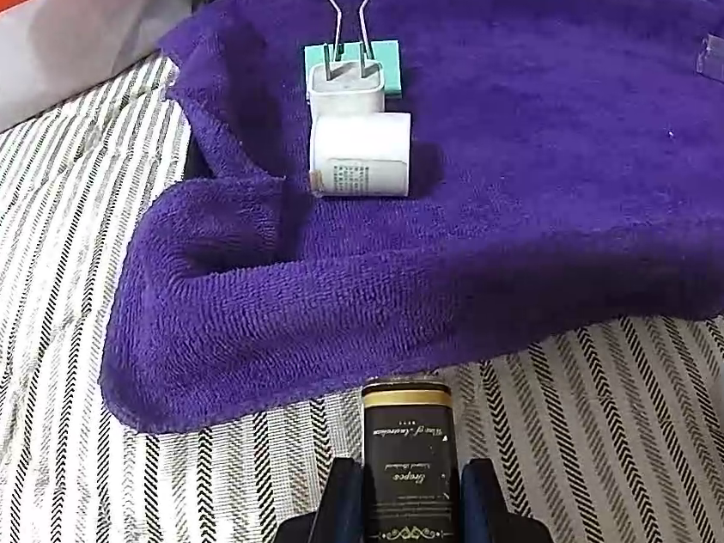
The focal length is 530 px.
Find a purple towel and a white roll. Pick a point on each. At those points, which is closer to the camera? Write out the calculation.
Purple towel: at (582, 184), depth ≈ 18.2 cm
White roll: at (358, 153), depth ≈ 15.3 cm
Depths: 15.3 < 18.2
Closer: white roll
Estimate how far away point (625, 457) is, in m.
0.130
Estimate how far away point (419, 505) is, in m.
0.112
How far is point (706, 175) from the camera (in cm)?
19.0
